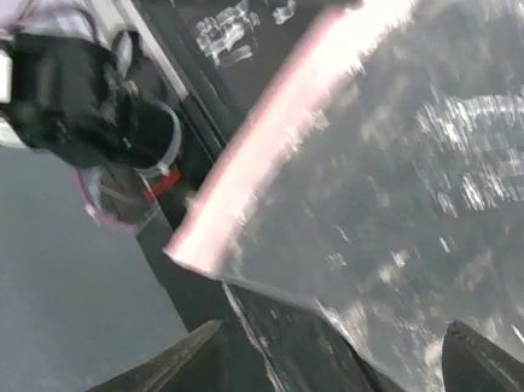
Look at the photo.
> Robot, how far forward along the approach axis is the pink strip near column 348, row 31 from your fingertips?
3.4 in
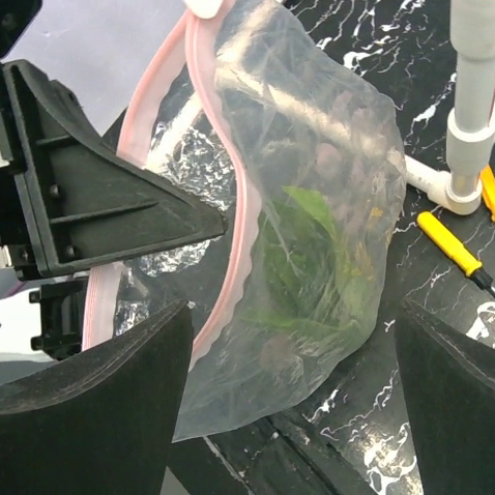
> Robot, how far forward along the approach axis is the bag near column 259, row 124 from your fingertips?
3.6 in
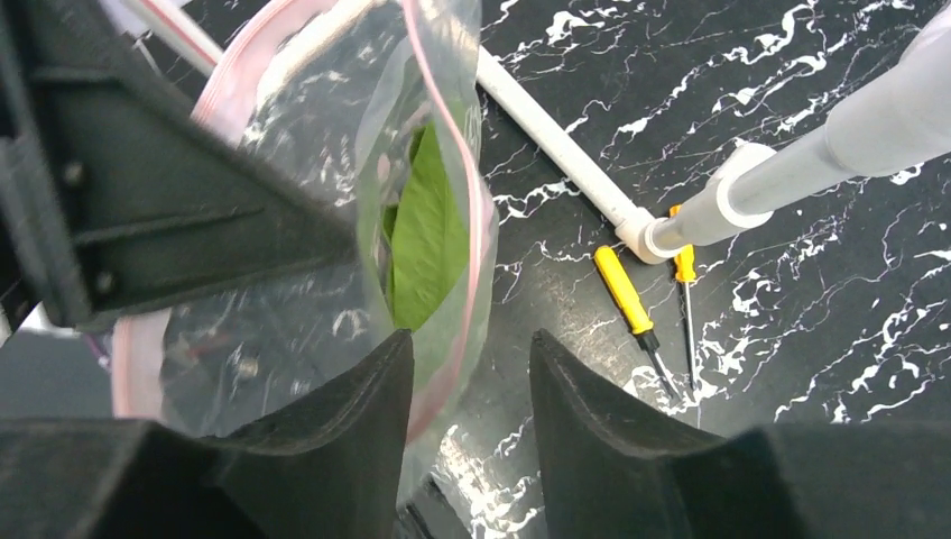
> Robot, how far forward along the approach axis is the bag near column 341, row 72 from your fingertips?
2.6 in
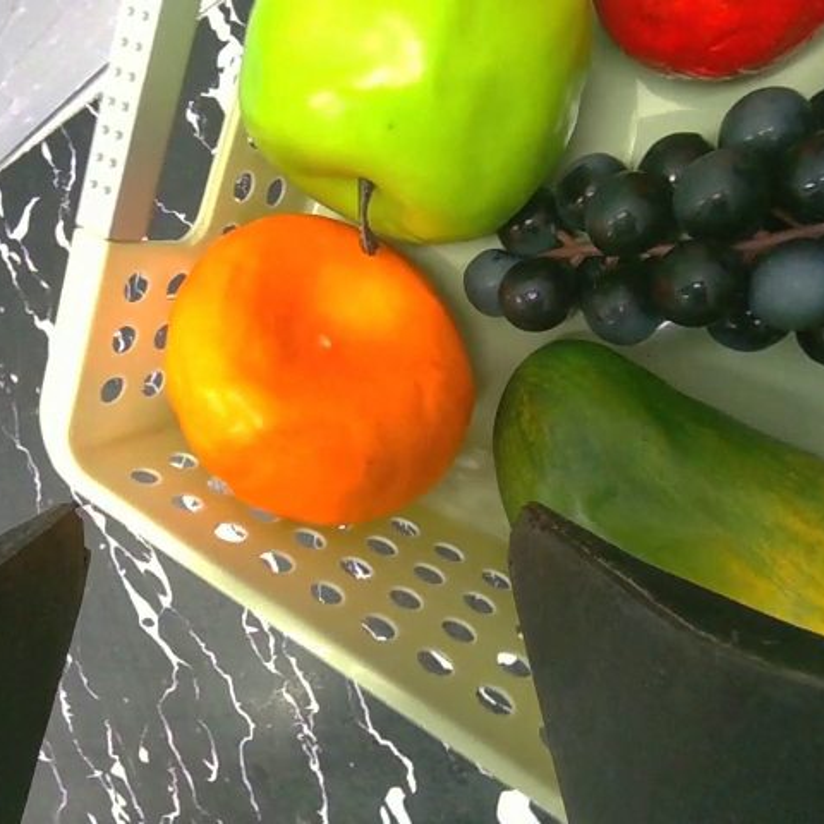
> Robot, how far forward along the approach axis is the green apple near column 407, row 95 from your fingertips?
2.3 in
